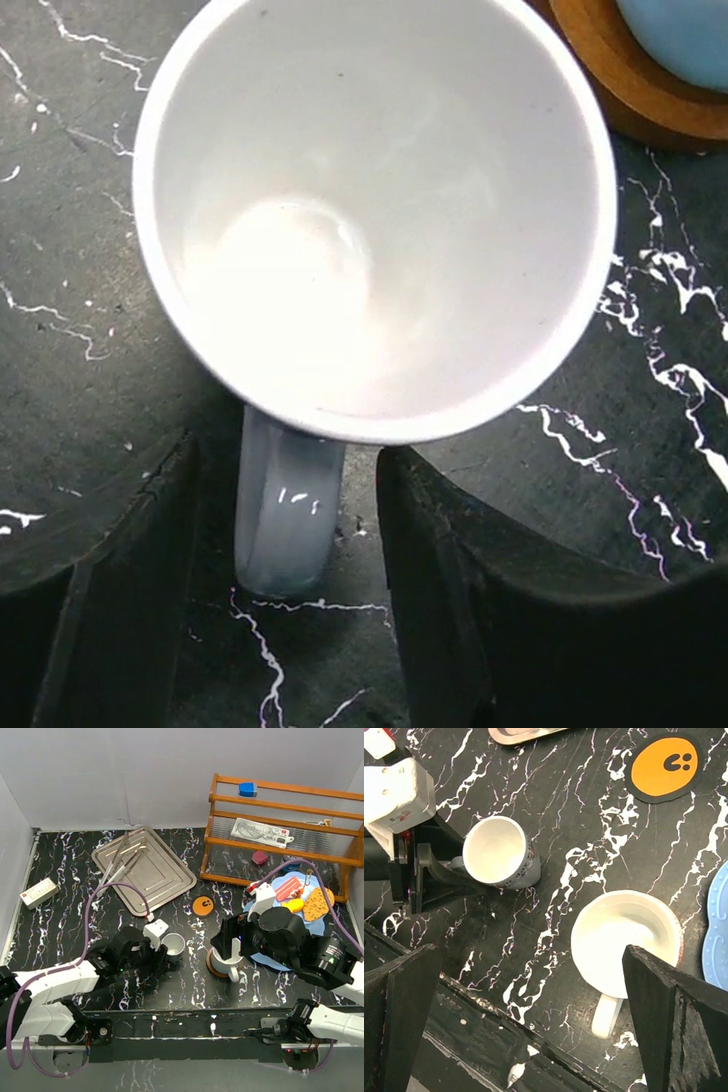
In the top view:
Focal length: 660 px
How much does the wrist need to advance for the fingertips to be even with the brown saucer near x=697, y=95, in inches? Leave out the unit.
3.7
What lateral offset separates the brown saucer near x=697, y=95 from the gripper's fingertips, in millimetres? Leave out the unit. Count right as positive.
114
